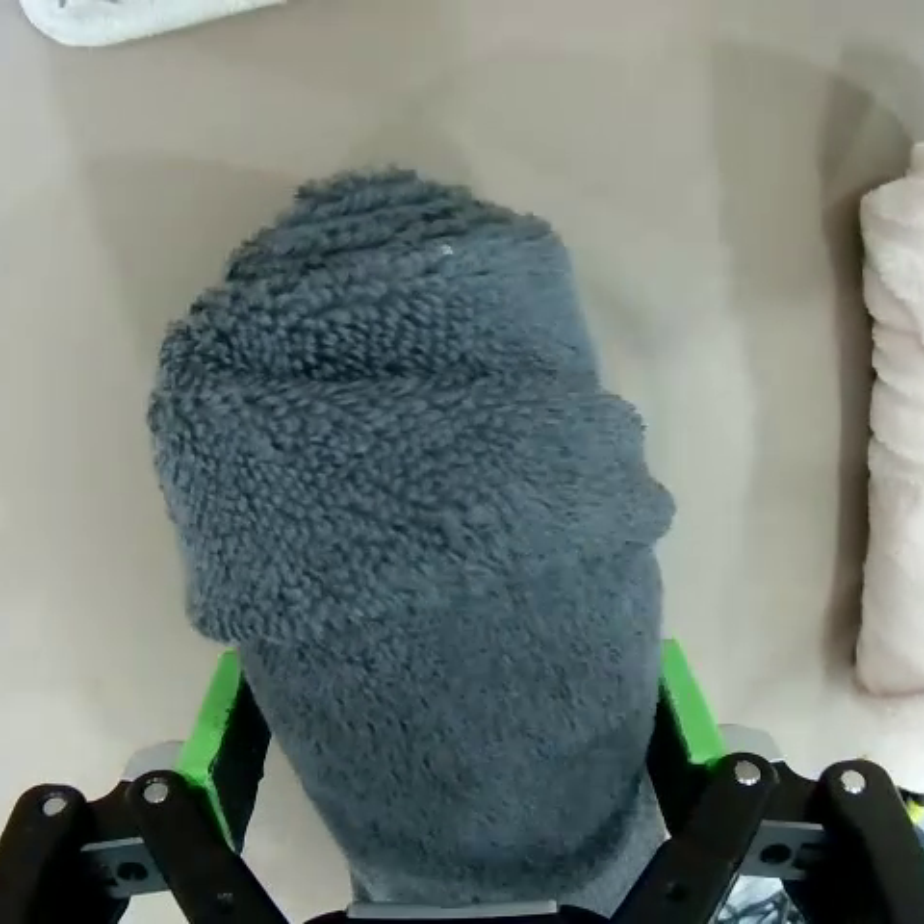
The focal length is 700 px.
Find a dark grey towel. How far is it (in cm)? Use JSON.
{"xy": [420, 578], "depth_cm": 8.2}
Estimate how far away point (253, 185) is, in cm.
12.5
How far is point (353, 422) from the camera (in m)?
0.082
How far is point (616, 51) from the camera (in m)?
0.137
